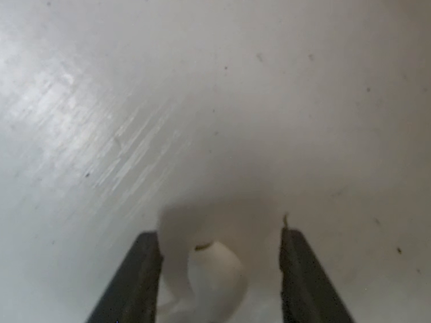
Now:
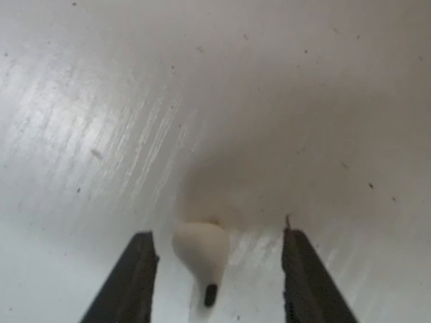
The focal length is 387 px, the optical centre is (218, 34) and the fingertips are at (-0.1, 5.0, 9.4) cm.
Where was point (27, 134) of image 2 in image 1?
[47, 98]
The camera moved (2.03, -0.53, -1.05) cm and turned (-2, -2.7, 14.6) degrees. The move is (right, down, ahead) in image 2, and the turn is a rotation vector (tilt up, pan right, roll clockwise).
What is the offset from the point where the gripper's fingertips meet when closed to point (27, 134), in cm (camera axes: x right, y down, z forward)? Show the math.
In image 1: (47, 98)
Lens distortion: small
Corrected for the turn = (47, 98) rotated by (2, 2.7, -14.6) degrees = (89, 121)
Shift in x = 89 - 27 = 62 px
Pixels from centre = 89 - 218 = -129 px
Depth = (focal length * move right - pixels from centre * move ahead) / shift = (387 * 2.03 - (-129) * (-1.05)) / 62 = (785.61 - 135.45) / 62 = 650.16 / 62 = 10.5 cm
Right of the camera = (x - centre x) * depth / focal length = (27 - 218) * 10.5 / 387 = -5.2 cm
Down from the camera = (y - centre y) * depth / focal length = (134 - 34) * 10.5 / 387 = 2.7 cm
From the fingertips = (right, down, depth) - fingertips = (-5.2, 2.7, 10.5) - (-0.1, 5.0, 9.4) = (-5.1, -2.3, 1.1) cm
Between the fingers? no
